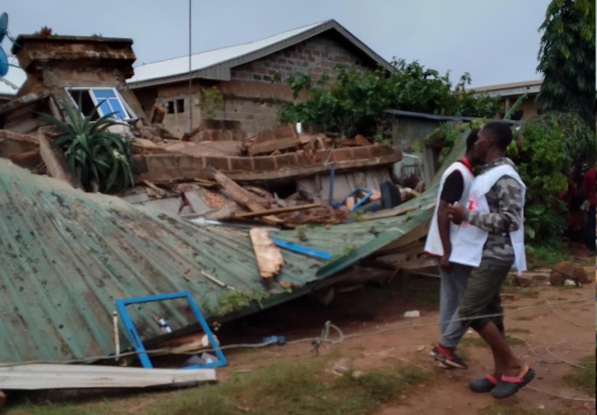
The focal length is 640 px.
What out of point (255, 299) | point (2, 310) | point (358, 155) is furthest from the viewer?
point (358, 155)

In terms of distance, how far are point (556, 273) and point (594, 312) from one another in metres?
1.83

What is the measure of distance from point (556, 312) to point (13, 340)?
5.27m

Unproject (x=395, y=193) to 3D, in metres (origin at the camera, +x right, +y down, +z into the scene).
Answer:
(1.41, -0.20, 9.31)

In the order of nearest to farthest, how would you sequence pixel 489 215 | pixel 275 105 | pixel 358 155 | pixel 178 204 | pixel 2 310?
pixel 489 215 → pixel 2 310 → pixel 178 204 → pixel 358 155 → pixel 275 105

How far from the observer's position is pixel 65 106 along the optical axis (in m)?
8.83

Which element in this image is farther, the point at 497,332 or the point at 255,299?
the point at 255,299

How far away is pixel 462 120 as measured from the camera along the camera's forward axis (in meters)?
13.3

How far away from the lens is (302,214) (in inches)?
321

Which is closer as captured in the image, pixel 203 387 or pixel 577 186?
pixel 203 387

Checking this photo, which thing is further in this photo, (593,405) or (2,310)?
(2,310)

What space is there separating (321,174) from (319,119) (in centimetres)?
327

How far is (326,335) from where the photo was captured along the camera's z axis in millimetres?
5383

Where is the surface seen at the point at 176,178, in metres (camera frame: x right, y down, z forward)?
(-1.75, -0.41, 9.19)

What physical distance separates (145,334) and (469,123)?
26.3ft

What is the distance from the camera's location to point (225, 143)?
11.5 m

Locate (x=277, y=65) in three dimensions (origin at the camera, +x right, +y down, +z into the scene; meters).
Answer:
(-0.59, -3.97, 17.89)

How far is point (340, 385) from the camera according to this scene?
414 centimetres

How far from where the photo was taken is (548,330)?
5965 mm

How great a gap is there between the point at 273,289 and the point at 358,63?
15.5 meters

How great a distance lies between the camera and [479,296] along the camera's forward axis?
13.0 feet

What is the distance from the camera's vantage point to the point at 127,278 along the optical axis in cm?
540

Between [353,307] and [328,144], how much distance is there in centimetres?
481
